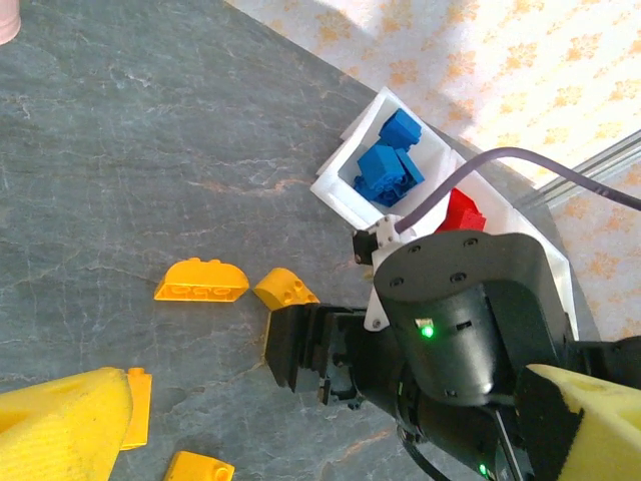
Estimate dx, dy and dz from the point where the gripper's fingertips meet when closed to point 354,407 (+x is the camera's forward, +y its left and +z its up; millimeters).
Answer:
(174, -25, -78)

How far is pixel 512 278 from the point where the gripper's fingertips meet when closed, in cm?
8.9

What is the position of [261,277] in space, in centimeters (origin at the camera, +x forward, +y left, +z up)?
(35.3, 4.8, -3.2)

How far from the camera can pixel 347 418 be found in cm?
33.4

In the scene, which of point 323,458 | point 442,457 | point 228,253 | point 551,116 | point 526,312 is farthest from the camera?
point 551,116

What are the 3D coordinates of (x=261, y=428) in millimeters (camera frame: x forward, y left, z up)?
(291, 40, -139)

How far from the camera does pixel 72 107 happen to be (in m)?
0.325

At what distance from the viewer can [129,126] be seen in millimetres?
348

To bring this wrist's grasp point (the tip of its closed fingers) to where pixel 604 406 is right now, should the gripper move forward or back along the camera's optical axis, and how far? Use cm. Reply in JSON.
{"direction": "back", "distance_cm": 2.6}

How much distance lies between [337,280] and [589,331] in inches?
21.54

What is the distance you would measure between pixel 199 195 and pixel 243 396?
6.93 inches

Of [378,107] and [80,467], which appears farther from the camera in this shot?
[378,107]

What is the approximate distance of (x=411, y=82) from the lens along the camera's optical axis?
2.190 ft

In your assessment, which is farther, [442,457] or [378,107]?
[378,107]

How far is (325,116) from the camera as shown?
0.527 m

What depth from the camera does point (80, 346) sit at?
251 mm

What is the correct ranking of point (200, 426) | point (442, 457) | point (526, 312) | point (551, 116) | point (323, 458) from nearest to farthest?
1. point (526, 312)
2. point (200, 426)
3. point (323, 458)
4. point (442, 457)
5. point (551, 116)

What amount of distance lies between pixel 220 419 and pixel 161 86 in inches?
12.34

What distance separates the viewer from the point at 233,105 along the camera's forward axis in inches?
17.20

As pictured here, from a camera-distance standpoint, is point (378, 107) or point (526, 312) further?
point (378, 107)

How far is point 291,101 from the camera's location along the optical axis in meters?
0.500

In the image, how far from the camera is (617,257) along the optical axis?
75.7 centimetres

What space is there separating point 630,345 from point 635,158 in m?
0.797

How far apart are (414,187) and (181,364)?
12.77 inches

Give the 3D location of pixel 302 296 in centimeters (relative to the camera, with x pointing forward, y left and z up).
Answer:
(33.6, 1.1, -4.6)

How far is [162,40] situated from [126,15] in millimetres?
41

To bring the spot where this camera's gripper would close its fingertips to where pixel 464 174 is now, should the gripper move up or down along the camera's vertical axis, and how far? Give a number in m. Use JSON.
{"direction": "up", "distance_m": 0.077}
